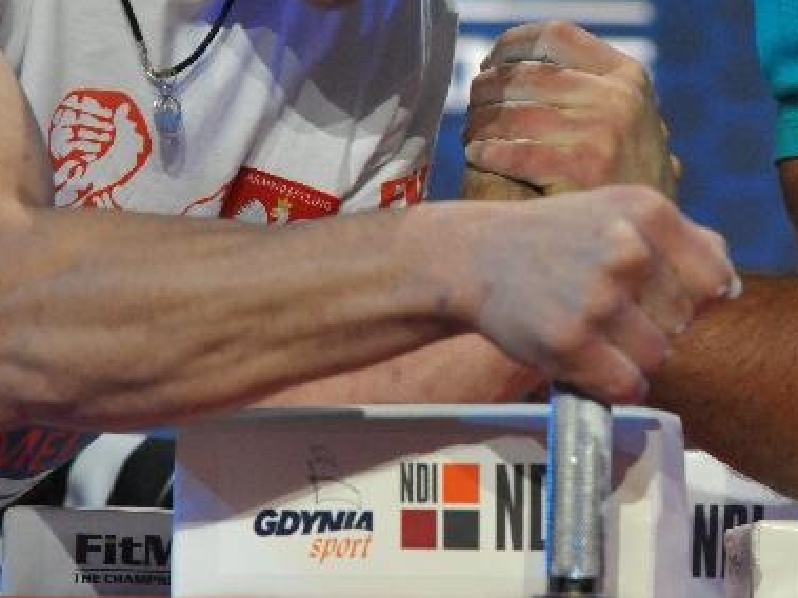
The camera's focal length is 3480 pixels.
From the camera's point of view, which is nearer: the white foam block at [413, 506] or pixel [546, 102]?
The nearer to the camera, of the white foam block at [413, 506] and pixel [546, 102], is the white foam block at [413, 506].
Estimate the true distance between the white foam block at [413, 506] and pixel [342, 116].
Between the white foam block at [413, 506] and pixel [342, 116], the distance is 1.8 ft.
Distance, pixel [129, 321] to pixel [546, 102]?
A straight line from pixel [129, 321] to pixel [546, 102] would be 1.4 ft long.
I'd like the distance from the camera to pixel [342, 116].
From where the picture was taken, pixel [342, 116] is about 7.4 ft away.
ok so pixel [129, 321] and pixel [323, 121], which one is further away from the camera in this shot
From the camera's viewpoint, the farther of pixel [129, 321] and pixel [323, 121] is pixel [323, 121].
